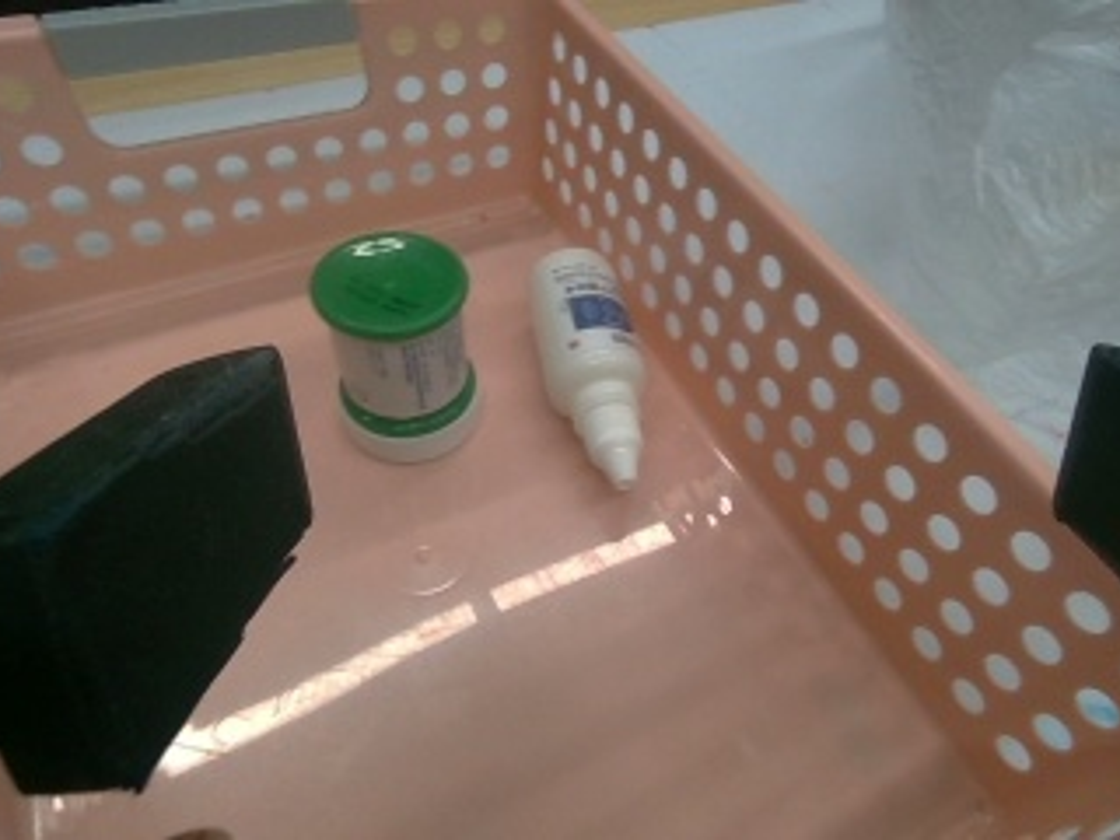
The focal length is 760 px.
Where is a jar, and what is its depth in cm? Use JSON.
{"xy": [390, 351], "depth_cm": 18.9}
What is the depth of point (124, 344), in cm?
23.8
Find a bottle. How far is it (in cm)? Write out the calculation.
Location: (589, 358)
Opposite edges: (542, 377), (642, 360)
Apparent size = √((642 - 542)² + (377 - 360)²) = 101 px
Physical size ≈ 3.0 cm
Distance = focal length × physical size / apparent size = 760 × 3.0 / 101 = 22.6 cm
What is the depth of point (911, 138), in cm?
36.7
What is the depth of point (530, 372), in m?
0.25
